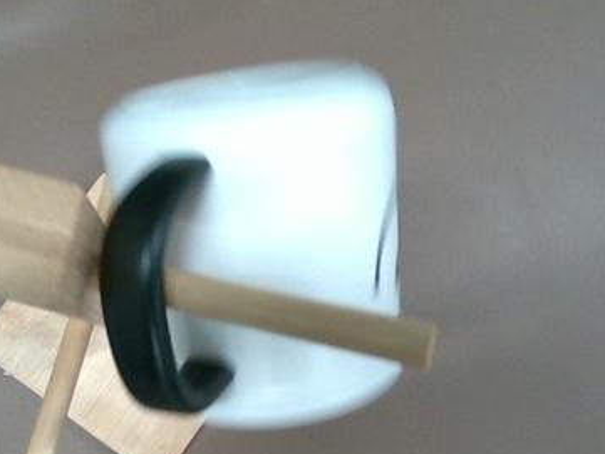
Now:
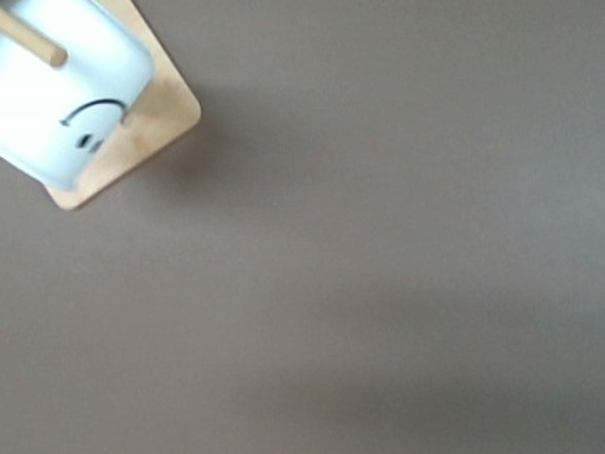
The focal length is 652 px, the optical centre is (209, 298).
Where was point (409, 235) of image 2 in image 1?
[578, 346]
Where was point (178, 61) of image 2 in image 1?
hidden
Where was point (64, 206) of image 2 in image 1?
out of view
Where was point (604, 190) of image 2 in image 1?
out of view
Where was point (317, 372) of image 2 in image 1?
out of view
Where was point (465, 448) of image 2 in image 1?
out of view
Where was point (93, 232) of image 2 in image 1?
out of view
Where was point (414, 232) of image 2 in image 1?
[582, 340]
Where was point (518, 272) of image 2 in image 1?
out of view
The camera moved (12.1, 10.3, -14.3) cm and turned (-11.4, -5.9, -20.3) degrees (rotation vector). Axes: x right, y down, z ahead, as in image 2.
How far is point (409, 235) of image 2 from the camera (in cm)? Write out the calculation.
In image 1: (578, 346)
Lens distortion: small
With the camera's turn undone = (578, 346) rotated by (11.4, 5.9, 20.3) degrees = (645, 361)
Disparity in x = 645 - 409 = 236 px
Pixels from centre = 645 - 209 = 436 px
Depth = (focal length * move right - pixels from centre * move ahead) / disparity = (652 * 12.1 - 436 * (-14.3)) / 236 = (7889.2 - (-6234.8)) / 236 = 14124 / 236 = 59.8 cm
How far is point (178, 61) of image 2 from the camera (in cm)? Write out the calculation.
In image 1: hidden, so can't triangulate
Depth ≈ 59.3 cm
